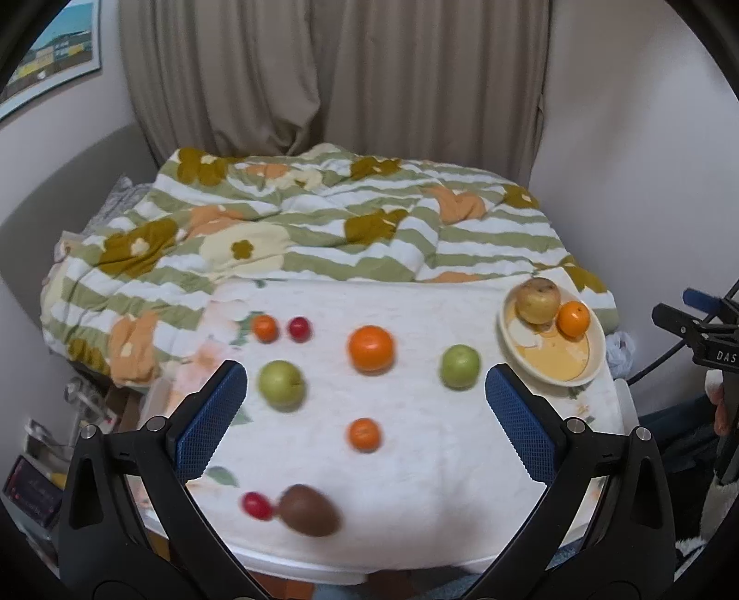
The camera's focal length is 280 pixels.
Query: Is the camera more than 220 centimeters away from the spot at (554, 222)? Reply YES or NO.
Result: NO
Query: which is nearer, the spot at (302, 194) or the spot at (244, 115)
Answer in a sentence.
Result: Looking at the spot at (302, 194) and the spot at (244, 115), what sits nearer the lens is the spot at (302, 194).
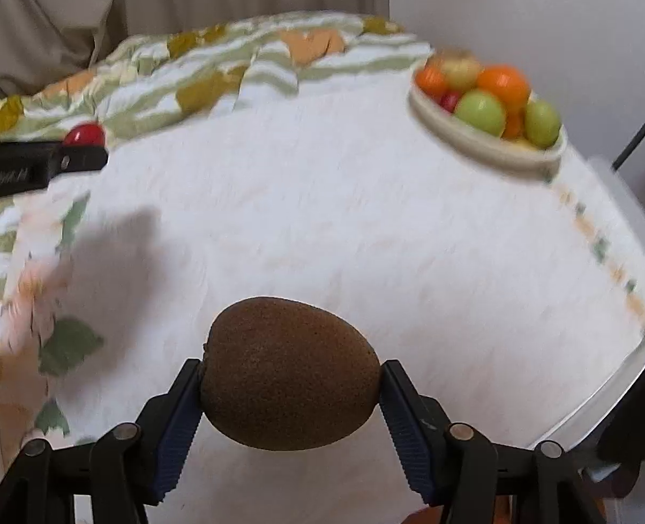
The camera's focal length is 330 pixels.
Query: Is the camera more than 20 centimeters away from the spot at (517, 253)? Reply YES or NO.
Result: YES
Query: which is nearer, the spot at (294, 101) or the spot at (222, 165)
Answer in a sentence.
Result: Looking at the spot at (294, 101) and the spot at (222, 165), what sits nearer the lens is the spot at (222, 165).
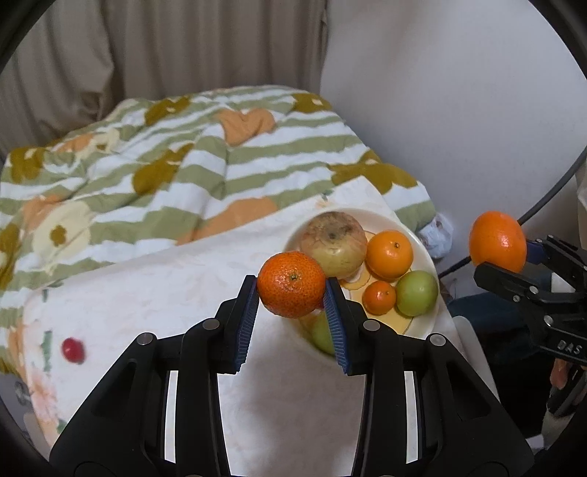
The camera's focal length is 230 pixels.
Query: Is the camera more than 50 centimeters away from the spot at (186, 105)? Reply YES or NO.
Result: YES
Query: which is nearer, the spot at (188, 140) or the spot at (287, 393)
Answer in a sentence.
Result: Looking at the spot at (188, 140) and the spot at (287, 393), what sits nearer the lens is the spot at (287, 393).
